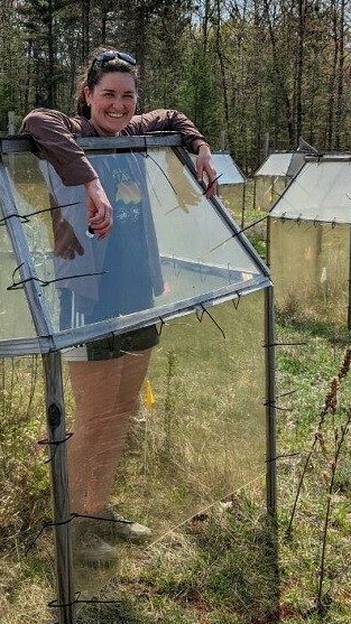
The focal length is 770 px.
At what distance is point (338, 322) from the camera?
857 centimetres

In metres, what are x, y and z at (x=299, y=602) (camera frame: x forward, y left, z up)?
(3.44, -0.54, -1.27)

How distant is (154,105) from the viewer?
33548 millimetres

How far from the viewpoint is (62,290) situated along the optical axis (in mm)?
2884

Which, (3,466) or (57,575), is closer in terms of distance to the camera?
(57,575)

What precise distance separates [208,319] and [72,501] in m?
1.10

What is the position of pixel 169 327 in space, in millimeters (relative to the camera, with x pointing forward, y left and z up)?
(3421, 26, -69)

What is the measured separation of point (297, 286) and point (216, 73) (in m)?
30.5

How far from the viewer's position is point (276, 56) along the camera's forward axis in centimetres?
3494

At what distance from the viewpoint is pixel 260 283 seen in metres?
3.86

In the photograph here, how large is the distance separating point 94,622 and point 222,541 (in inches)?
35.0

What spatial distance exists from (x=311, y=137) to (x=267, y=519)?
34.0m

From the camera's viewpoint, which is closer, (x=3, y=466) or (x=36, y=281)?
(x=36, y=281)

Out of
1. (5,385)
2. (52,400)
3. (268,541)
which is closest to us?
(52,400)

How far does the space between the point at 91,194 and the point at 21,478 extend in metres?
1.38

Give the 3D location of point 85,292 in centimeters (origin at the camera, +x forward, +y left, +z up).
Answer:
(294, 34, 7)

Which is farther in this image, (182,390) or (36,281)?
(182,390)

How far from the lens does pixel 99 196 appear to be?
2.84 metres

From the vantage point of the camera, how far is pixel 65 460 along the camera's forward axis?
274 centimetres

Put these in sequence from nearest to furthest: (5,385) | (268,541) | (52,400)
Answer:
(52,400), (5,385), (268,541)

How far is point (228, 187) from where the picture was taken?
68.0ft

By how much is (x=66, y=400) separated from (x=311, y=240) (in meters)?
6.37

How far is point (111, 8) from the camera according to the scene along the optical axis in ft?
106
